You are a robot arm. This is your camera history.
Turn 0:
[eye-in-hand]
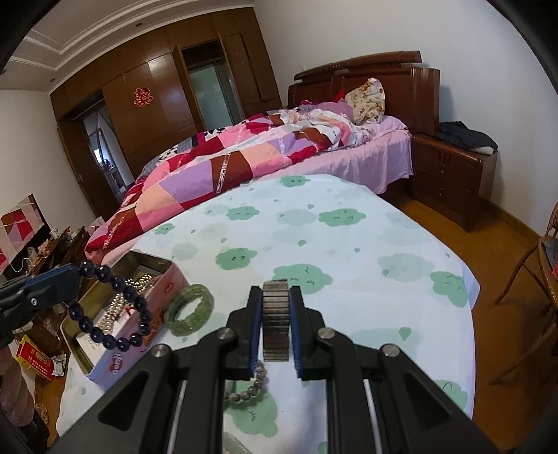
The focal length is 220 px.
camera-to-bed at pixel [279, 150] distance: 1.0m
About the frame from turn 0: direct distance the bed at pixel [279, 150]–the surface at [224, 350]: 1.1m
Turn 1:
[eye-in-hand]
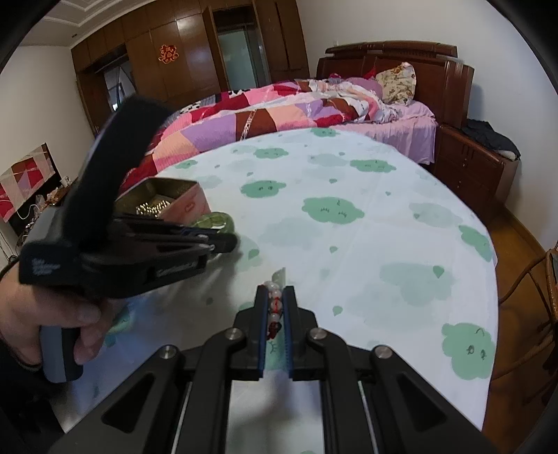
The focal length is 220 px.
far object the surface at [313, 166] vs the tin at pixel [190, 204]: the surface at [313, 166]
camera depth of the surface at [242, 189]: 0.3m
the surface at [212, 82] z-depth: 2.5m
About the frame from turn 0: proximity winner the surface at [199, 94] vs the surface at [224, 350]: the surface at [224, 350]
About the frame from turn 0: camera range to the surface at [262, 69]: 2.6m
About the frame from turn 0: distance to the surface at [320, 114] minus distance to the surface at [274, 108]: -1.9m
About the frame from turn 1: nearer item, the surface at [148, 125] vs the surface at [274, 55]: the surface at [148, 125]
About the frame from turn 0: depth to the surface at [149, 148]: 2.7m
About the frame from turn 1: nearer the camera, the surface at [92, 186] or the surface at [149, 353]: the surface at [92, 186]
